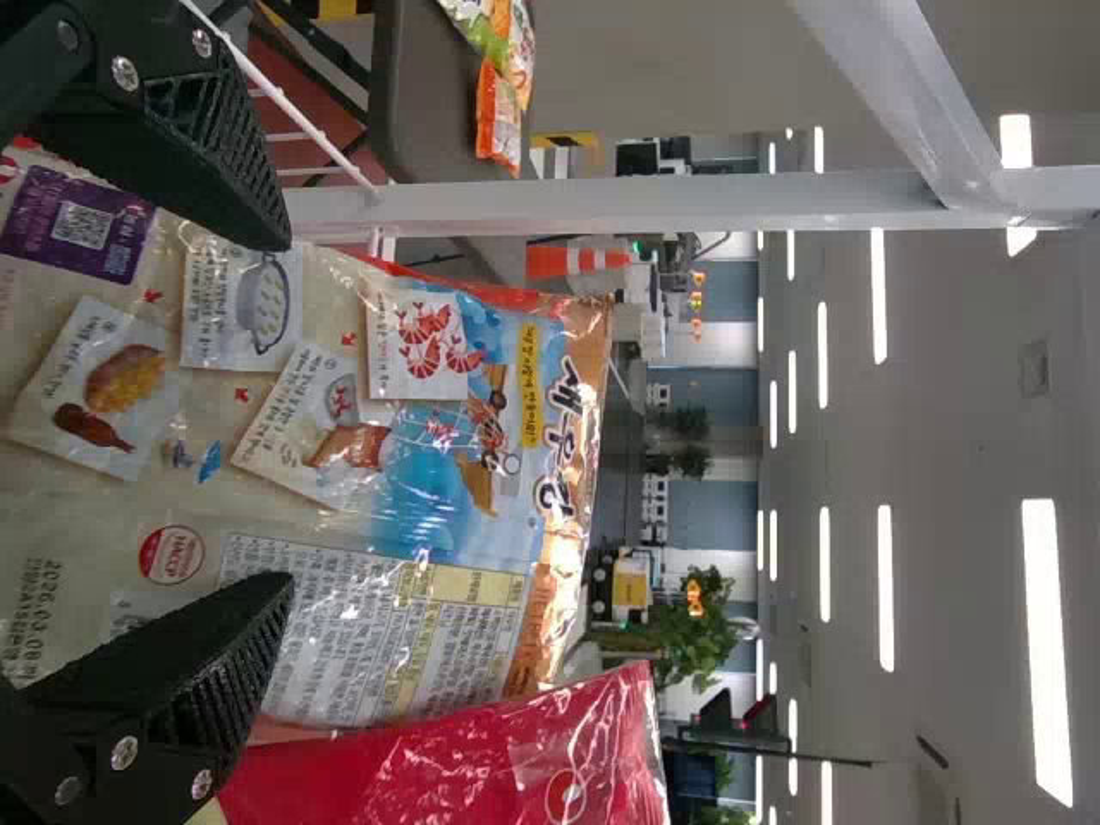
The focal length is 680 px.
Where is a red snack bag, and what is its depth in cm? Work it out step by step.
Pixel: (568, 755)
Opposite edges: (284, 744), (657, 744)
Size in pixels = 657 − 284 = 373 px
True size ≈ 11.3 cm
Depth = focal length × true size / size in pixels = 680 × 11.3 / 373 = 20.6 cm
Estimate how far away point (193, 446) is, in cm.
17.8
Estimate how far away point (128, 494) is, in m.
0.171
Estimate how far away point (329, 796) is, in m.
0.178
